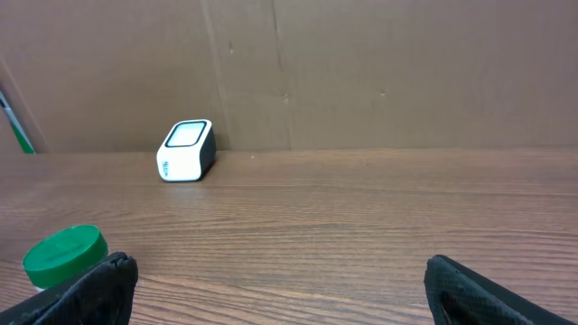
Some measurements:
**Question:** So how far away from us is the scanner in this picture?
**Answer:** about 554 millimetres

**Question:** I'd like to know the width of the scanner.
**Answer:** about 117 millimetres

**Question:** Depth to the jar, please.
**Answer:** about 276 millimetres

